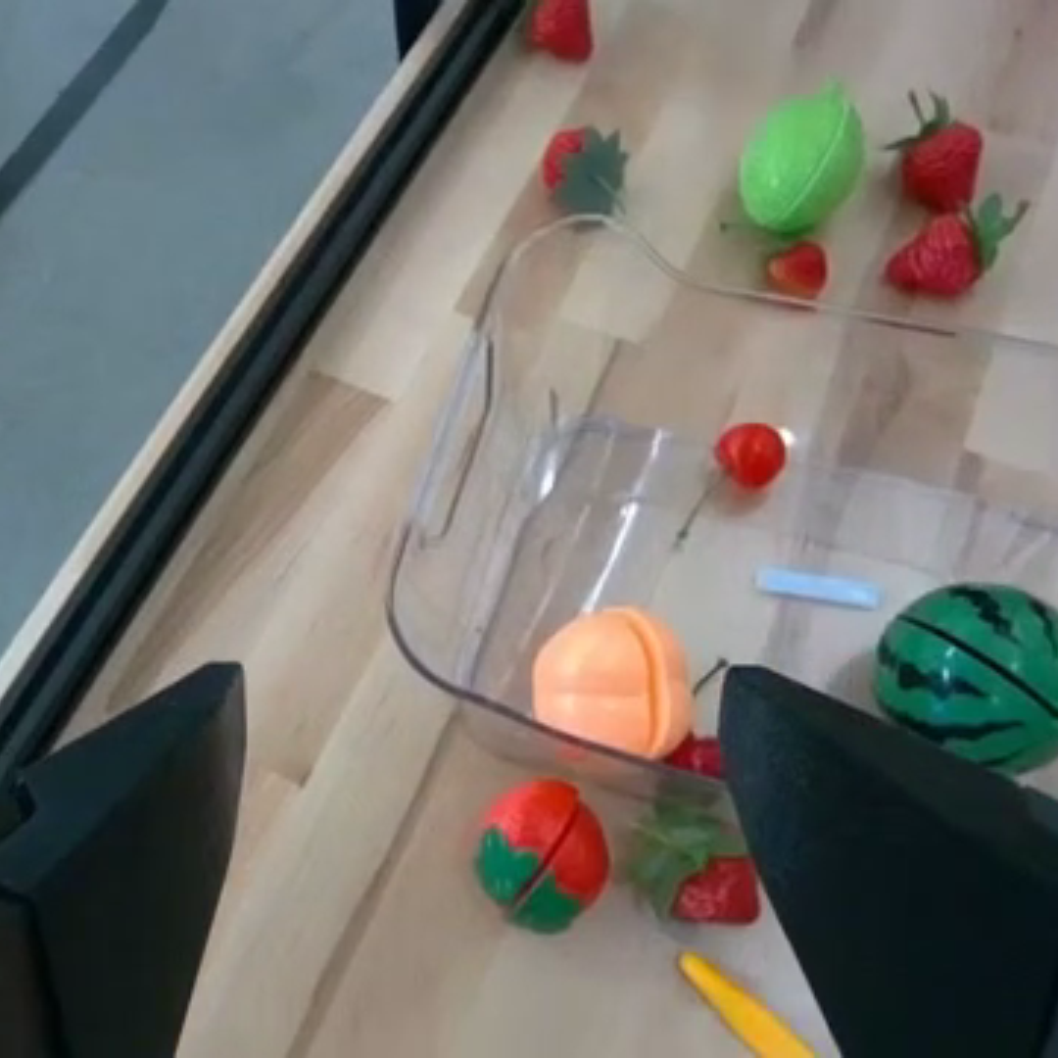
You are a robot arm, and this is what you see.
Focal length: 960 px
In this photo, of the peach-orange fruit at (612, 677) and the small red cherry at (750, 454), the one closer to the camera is the peach-orange fruit.
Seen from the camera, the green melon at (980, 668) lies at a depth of 0.289m.
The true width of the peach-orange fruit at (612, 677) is 0.051m.
